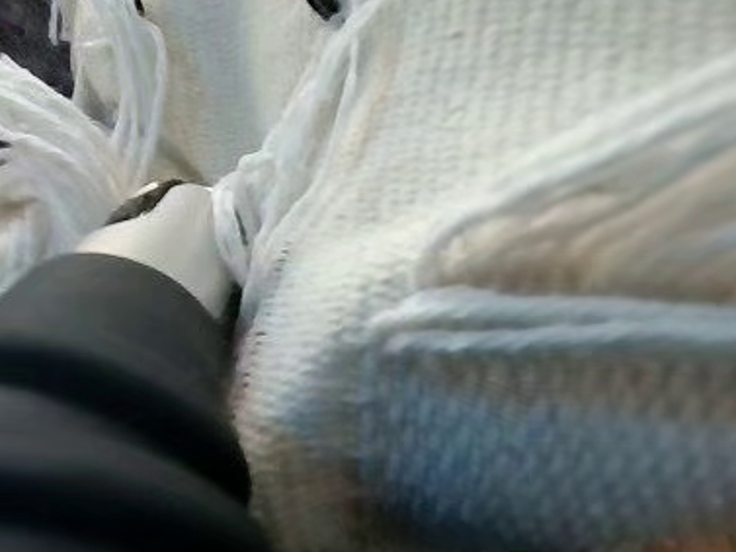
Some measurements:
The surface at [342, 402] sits 6.8 centimeters from the camera.
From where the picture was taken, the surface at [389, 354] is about 6.5 centimeters away.
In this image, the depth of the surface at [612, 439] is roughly 6.2 centimeters.
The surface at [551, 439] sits 6.3 centimeters from the camera.
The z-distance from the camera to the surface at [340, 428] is 6.8 centimeters.
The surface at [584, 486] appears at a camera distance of 6.5 centimeters.
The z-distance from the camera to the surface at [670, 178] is 5.8 centimeters.
